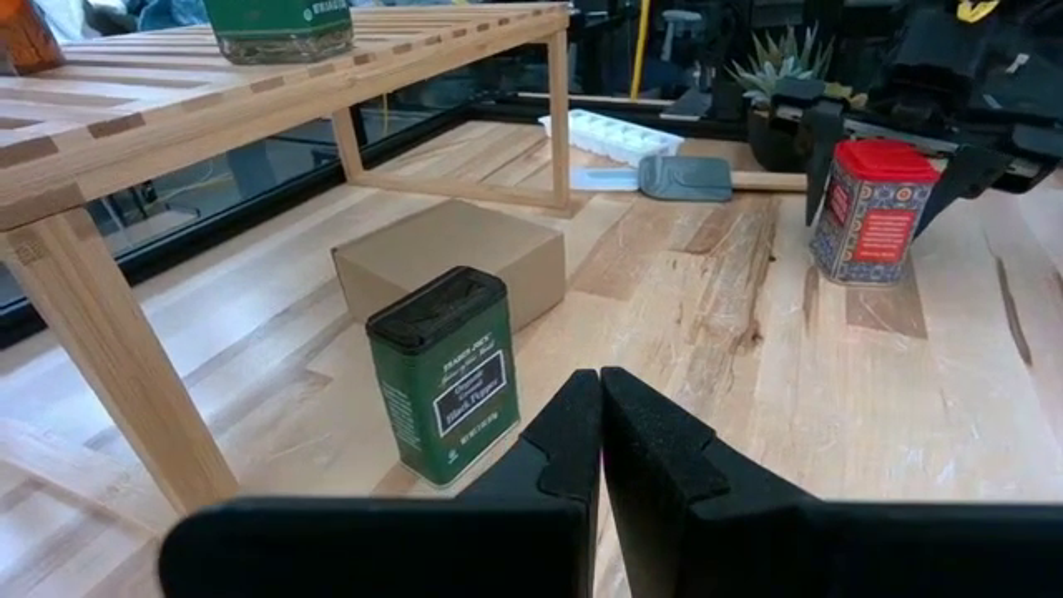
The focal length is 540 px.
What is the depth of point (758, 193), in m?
0.527
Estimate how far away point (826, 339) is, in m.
0.330
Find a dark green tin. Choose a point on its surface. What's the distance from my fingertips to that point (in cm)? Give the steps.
Where the fingertips would meet: pixel (586, 400), depth ≈ 11.0 cm
Dark green tin: pixel (442, 374), depth ≈ 22.9 cm
Forward = object depth − fingertip depth = 22.9 − 11.0 = 11.9 cm
Right of the fingertips ≈ -5.0 cm
Down from the fingertips ≈ 1.0 cm
Straight-line distance = √(forward² + right² + down²) = √(11.9² + (-5.0)² + 1.0²) = 12.9 cm
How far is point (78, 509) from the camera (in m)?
0.254
